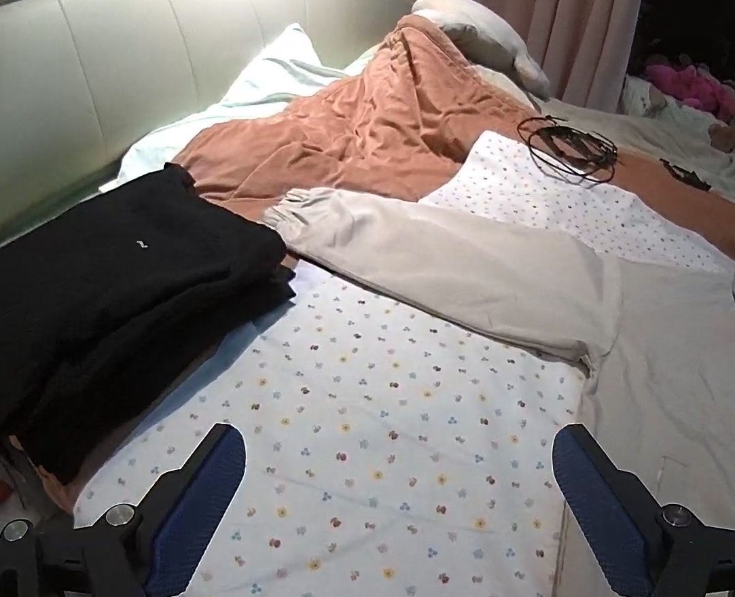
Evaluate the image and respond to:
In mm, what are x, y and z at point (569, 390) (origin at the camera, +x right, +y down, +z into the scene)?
(192, 87, 359)

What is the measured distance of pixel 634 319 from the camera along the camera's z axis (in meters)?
0.436

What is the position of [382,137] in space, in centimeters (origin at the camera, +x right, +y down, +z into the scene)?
(2.6, -31.7, 77.9)

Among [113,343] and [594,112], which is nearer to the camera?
[113,343]

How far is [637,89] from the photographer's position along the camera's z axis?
3.881 feet

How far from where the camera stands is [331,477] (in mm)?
276

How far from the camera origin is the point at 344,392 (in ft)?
1.109

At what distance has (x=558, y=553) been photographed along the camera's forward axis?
233 mm

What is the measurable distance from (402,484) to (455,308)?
211mm

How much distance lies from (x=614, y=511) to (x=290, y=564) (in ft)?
0.737

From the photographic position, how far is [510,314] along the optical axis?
1.424ft

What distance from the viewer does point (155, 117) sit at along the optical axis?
653 millimetres

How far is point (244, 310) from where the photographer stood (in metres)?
0.374

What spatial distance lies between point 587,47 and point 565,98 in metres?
0.231

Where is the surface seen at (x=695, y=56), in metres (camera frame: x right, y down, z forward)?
(1.496, -1.158, 1.241)

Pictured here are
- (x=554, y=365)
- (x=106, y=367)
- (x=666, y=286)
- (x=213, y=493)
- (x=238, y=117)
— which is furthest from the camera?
(x=238, y=117)

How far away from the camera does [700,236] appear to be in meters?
0.611

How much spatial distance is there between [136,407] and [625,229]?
764mm

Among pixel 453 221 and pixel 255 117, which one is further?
pixel 255 117

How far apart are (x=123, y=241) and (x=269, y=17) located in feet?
2.469

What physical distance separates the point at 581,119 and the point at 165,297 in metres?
1.162

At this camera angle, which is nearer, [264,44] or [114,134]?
[114,134]

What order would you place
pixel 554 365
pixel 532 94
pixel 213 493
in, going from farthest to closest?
pixel 532 94 → pixel 554 365 → pixel 213 493
